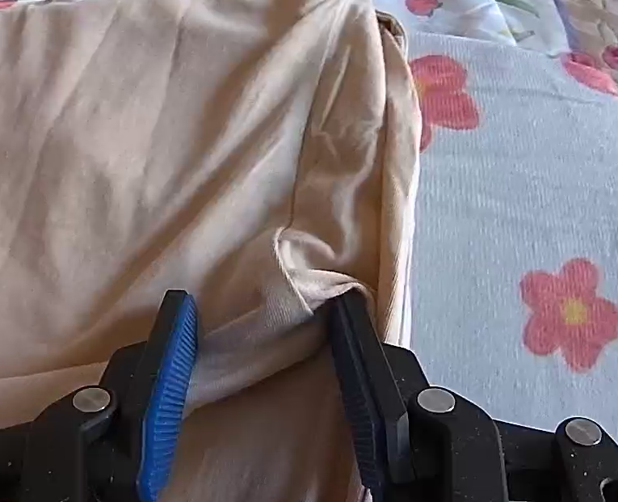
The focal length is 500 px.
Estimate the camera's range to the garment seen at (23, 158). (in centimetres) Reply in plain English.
The camera is separated from the garment seen at (23, 158) by 15.3 centimetres.
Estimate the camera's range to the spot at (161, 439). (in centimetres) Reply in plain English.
The camera is separated from the spot at (161, 439) by 7.9 centimetres.
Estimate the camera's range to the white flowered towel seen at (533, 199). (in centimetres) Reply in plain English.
The camera is separated from the white flowered towel seen at (533, 199) by 18.0 centimetres.
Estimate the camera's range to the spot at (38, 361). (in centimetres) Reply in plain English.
The camera is separated from the spot at (38, 361) by 12.8 centimetres.
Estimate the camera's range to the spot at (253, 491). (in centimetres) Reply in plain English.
The camera is separated from the spot at (253, 491) by 11.9 centimetres.
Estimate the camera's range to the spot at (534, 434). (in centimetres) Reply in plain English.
The camera is separated from the spot at (534, 434) by 7.8 centimetres.
